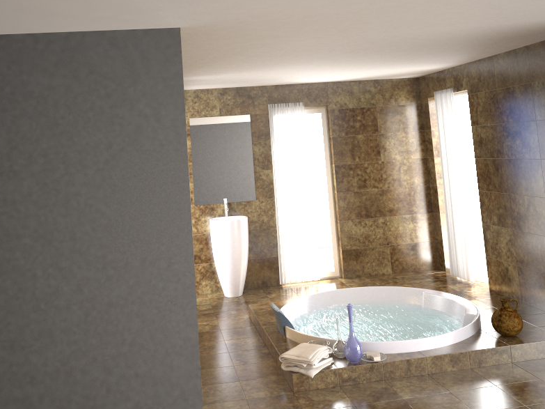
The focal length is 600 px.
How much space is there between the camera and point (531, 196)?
5.98 metres

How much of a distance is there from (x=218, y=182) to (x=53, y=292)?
4068 mm

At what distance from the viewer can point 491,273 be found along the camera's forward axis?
22.7 feet

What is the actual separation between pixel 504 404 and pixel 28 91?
3.54 meters

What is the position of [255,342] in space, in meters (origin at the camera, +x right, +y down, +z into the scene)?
(-0.16, 1.19, 5.71)

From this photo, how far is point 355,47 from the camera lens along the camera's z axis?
4937 mm

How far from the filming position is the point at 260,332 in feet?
19.2

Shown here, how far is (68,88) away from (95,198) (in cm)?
68

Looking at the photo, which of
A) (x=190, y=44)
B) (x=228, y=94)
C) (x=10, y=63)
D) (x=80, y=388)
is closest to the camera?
(x=10, y=63)

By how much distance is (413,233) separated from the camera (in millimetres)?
8102

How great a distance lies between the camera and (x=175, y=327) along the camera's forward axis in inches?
148

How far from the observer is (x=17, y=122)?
3.47 m

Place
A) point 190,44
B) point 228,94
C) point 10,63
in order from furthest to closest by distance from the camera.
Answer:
point 228,94
point 190,44
point 10,63

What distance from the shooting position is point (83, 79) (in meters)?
3.52

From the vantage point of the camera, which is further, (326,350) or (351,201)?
(351,201)

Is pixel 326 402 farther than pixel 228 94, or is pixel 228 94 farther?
pixel 228 94

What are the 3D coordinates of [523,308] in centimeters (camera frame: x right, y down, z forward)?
(242, 96, 624)

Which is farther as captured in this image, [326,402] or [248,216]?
[248,216]

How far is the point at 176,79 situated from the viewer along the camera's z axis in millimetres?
3629

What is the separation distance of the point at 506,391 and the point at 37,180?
3.33m

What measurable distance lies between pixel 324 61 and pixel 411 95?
263 centimetres

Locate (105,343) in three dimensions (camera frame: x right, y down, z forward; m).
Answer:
(-0.97, 0.79, 3.68)

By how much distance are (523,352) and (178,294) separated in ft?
9.01
